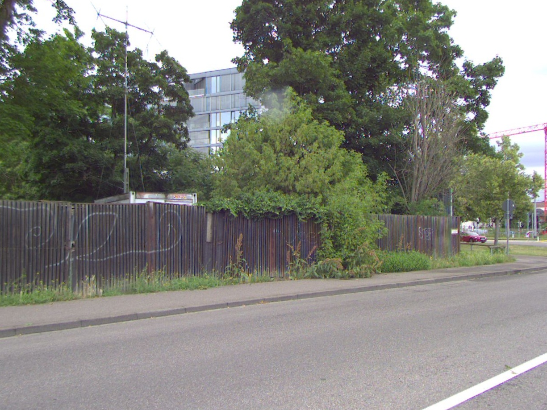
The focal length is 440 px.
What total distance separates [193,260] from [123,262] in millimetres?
1971

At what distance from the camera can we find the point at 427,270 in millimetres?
15181

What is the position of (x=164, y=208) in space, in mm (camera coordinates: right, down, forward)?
(-2733, 84, 10800)

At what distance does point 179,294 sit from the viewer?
923 centimetres

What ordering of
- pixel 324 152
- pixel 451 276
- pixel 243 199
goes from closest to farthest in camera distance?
pixel 243 199 → pixel 451 276 → pixel 324 152

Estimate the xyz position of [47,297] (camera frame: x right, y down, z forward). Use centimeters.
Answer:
(-461, 182, 849)

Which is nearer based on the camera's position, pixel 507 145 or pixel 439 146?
pixel 439 146

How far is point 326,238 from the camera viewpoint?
14497 millimetres

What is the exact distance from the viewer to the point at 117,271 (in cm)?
989

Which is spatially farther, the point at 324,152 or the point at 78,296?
the point at 324,152

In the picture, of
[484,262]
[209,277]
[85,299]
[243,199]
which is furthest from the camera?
[484,262]

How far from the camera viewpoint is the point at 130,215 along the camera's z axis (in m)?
10.1

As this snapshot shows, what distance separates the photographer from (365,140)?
21.5 metres

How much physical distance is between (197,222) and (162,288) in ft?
6.84

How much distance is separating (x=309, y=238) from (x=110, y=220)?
6.82 metres

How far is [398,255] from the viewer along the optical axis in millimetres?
16346

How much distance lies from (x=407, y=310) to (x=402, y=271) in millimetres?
6564

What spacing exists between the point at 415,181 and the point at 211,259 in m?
13.1

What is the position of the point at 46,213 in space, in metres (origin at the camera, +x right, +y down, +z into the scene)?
(-4.74, 0.15, 8.75)

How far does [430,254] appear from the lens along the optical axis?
62.1ft

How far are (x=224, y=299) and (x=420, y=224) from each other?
489 inches

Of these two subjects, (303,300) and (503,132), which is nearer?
(303,300)

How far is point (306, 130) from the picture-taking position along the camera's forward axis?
17545mm
